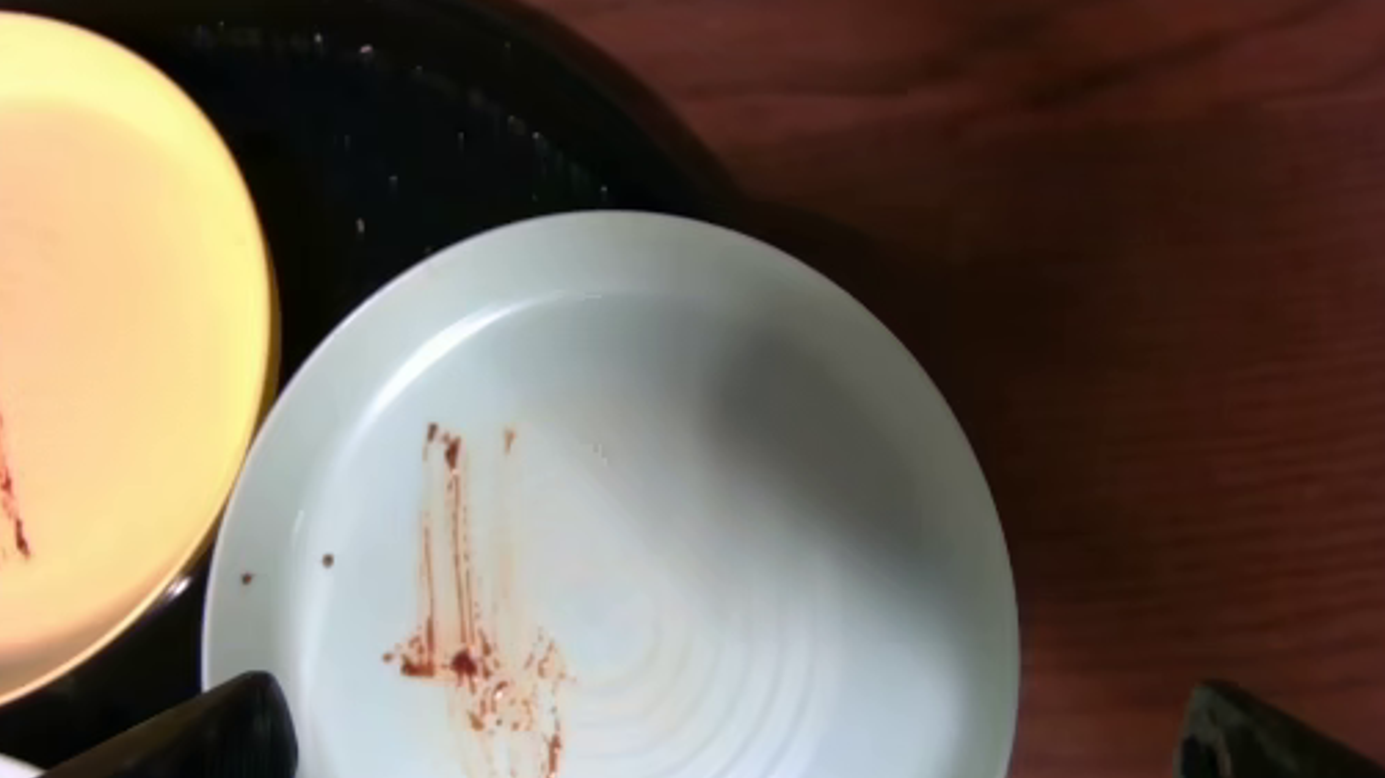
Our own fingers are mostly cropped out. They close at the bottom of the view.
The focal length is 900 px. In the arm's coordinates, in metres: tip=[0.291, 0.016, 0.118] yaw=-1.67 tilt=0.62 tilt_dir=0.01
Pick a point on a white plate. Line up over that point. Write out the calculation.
White plate: pixel (677, 572)
Going straight down, the gripper lands at: (761, 670)
Error right in the picture ≈ -0.020 m
Error up in the picture ≈ 0.023 m
Picture right, in the arm's axes = (cos(yaw), sin(yaw)) = (cos(-1.67), sin(-1.67)) = (-0.099, -0.995)
Picture up, in the arm's axes = (-sin(yaw), cos(yaw)) = (0.995, -0.099)
Move = error right * picture right + error up * picture up = -0.020 * (-0.099, -0.995) + 0.023 * (0.995, -0.099) = (0.025, 0.018) m
Target = tip + move = (0.291, 0.016) + (0.025, 0.018) = (0.316, 0.034) m
Distance to move = sqrt(0.025^2 + 0.018^2) = 0.031 m
Lined up before the move (within 0.02 m)? 0.031 >= 0.02, so no
